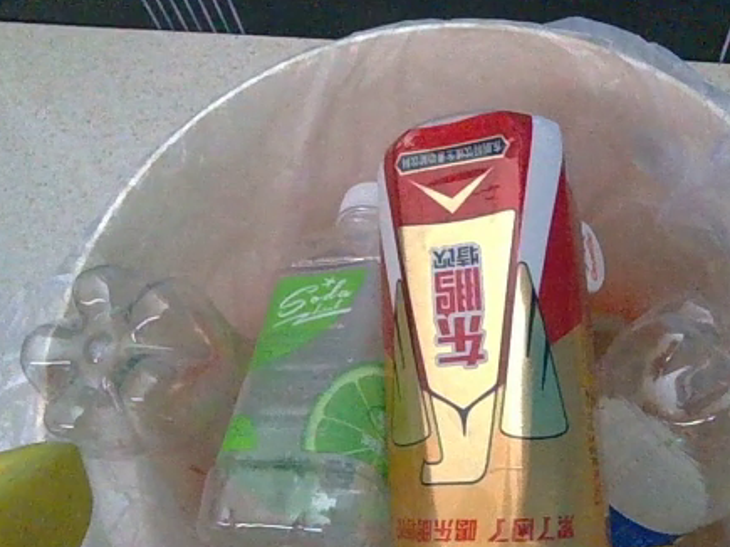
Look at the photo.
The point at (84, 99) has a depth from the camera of 737 millimeters.
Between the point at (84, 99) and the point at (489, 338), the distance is 686 millimeters.
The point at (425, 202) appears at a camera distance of 214 millimeters.
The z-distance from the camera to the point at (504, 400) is 176 millimeters.
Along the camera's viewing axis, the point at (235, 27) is 729 millimeters out.
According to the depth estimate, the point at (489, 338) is 184 millimeters from the camera.
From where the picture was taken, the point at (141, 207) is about 264 millimeters away.
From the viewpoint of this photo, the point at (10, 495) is 81 millimeters away.
